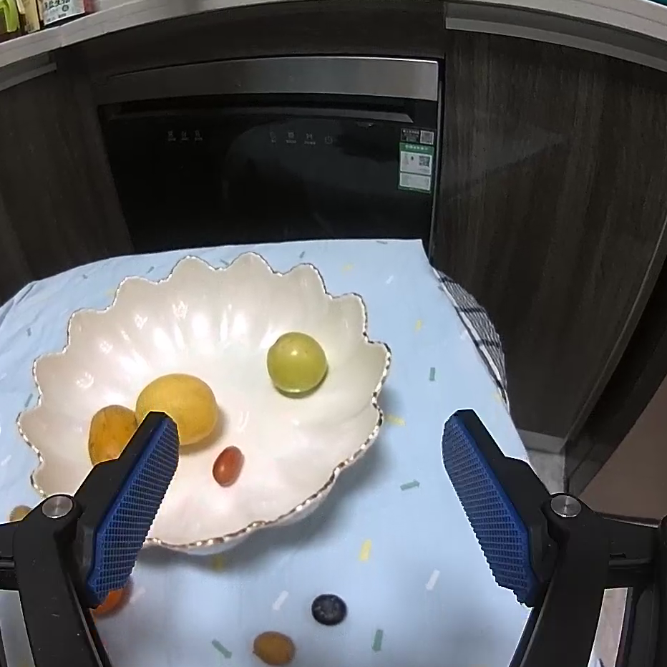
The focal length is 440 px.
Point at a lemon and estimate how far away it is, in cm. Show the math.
Location: (182, 398)
Opposite edges: (146, 385), (215, 426)
Size in pixels = sqrt((215 - 146)^2 + (426 - 385)^2) = 80 px
Real size ≈ 5.8 cm
Depth = focal length * real size / size in pixels = 440 * 5.8 / 80 = 31.9 cm
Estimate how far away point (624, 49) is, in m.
0.330
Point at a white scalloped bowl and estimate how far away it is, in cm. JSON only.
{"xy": [210, 323], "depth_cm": 41.0}
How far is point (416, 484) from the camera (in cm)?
28.7
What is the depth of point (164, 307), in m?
0.405
